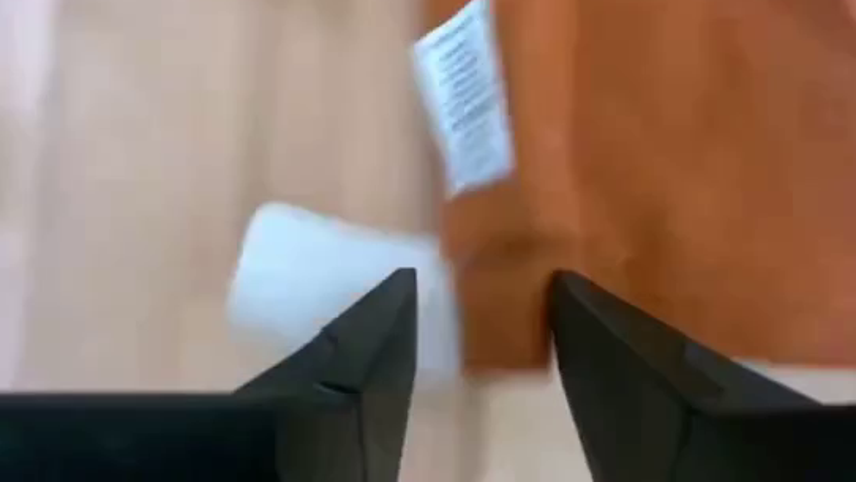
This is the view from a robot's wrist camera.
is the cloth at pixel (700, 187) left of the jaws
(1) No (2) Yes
(1) No

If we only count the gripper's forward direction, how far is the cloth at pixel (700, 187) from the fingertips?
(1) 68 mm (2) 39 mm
(2) 39 mm

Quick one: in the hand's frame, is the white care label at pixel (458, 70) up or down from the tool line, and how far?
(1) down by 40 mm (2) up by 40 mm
(2) up by 40 mm

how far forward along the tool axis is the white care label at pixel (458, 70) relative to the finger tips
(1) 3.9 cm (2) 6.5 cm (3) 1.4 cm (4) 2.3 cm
(1) 3.9 cm

